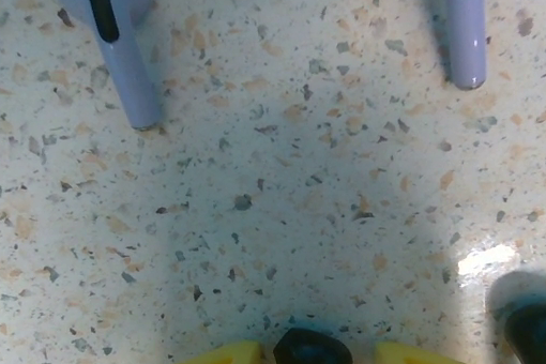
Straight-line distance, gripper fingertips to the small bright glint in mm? 43
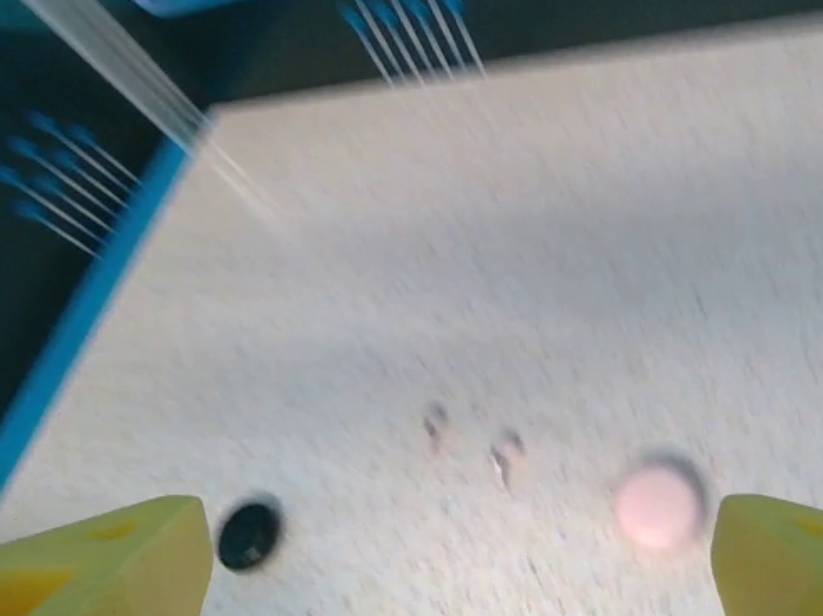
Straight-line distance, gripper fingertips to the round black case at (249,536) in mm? 424
